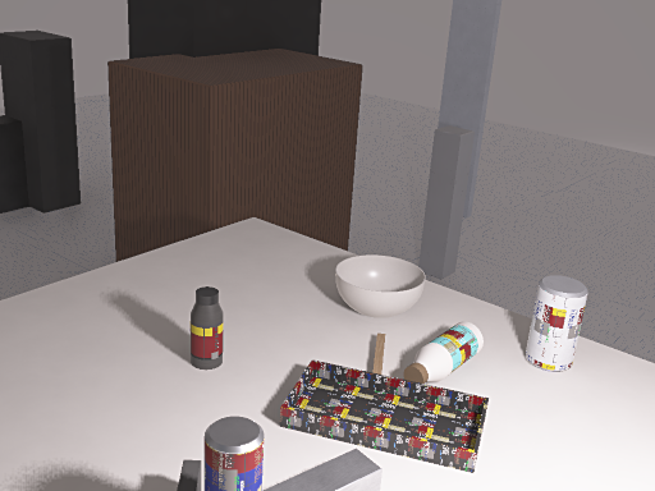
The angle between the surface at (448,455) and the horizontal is 90°.
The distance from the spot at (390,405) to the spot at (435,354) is 4 inches.
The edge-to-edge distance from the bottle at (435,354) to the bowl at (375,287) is 3 inches.
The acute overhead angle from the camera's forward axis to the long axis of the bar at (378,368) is 5°.
